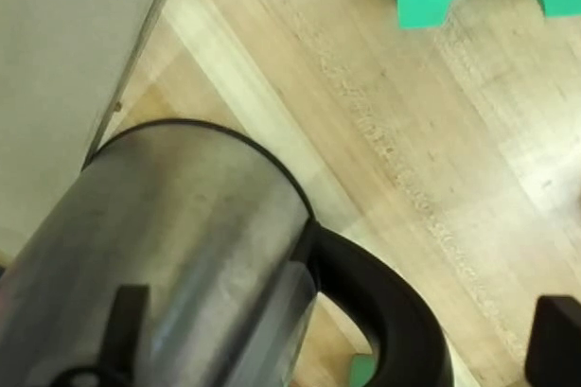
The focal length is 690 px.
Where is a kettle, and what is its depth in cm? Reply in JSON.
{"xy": [182, 221], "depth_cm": 31.5}
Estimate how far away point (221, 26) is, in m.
0.354
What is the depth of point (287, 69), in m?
0.357
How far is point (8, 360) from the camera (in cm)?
25.0
